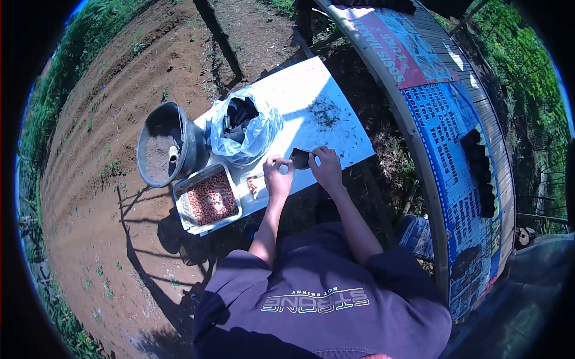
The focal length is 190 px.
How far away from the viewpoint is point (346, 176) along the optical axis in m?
1.313

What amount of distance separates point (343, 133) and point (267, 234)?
17.76 inches

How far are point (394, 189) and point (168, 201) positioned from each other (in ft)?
5.804

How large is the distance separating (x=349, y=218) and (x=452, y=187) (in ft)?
1.766

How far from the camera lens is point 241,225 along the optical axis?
1.361 meters

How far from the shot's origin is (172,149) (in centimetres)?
47.4

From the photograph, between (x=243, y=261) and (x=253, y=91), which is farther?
(x=253, y=91)

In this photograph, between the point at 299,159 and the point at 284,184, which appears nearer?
the point at 284,184

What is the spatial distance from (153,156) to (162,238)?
991mm

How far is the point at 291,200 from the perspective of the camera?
1.244 meters

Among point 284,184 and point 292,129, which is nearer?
point 284,184

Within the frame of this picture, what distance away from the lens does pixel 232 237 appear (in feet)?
4.246

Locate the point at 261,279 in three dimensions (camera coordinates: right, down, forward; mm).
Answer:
(-75, 195, 333)

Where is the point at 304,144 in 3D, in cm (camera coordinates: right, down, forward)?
(2.3, -14.3, 66.6)

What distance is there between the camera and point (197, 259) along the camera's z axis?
3.948 ft

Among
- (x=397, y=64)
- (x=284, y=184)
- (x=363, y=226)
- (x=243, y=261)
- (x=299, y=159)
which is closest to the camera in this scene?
(x=243, y=261)

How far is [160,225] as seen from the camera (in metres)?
1.181

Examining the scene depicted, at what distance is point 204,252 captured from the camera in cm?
120.3

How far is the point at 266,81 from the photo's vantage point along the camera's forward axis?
670 millimetres

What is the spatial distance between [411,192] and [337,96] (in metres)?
1.009

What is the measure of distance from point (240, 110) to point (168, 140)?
309mm

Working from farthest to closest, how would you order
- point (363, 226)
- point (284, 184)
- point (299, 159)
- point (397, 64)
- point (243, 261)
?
point (397, 64), point (299, 159), point (284, 184), point (363, 226), point (243, 261)

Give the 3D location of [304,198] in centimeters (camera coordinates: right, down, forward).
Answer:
(4.1, 10.4, 129.6)
